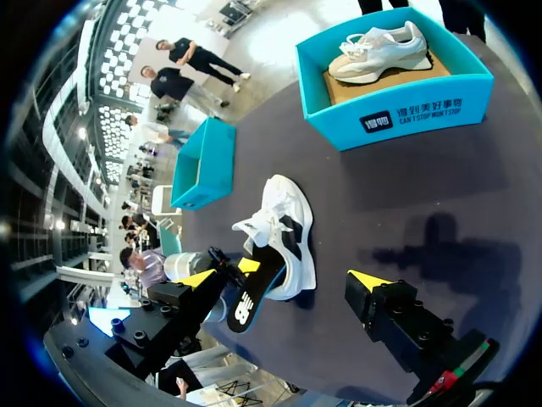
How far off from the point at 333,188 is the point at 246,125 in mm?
463

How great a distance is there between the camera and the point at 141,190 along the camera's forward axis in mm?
4907

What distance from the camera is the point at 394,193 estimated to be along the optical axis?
0.29 m

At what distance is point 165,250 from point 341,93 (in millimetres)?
1545

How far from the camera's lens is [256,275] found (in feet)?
1.06

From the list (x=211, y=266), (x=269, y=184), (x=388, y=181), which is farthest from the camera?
(x=269, y=184)

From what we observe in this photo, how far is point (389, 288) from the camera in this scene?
6.7 centimetres

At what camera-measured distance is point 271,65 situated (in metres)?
2.01

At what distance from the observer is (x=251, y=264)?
0.34 meters

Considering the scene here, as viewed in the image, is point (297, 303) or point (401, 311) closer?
point (401, 311)

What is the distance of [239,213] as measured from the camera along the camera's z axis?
58.5 cm

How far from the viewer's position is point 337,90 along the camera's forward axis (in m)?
0.38

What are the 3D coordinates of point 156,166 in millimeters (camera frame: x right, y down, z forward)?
(-4687, -1551, 5267)

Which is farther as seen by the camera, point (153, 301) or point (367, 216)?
point (367, 216)

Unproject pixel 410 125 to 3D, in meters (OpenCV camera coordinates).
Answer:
(0.238, -0.154, 0.244)

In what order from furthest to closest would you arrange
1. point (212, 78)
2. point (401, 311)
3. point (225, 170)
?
point (212, 78) → point (225, 170) → point (401, 311)

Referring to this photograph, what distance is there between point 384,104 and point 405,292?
0.887 ft

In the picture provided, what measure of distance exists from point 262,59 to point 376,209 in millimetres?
3213

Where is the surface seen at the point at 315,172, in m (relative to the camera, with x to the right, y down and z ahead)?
(0.077, -0.085, 0.412)

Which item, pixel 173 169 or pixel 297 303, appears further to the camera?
pixel 173 169

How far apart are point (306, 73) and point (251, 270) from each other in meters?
0.45

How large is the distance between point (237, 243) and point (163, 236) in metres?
1.17

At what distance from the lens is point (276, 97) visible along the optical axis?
0.55 metres
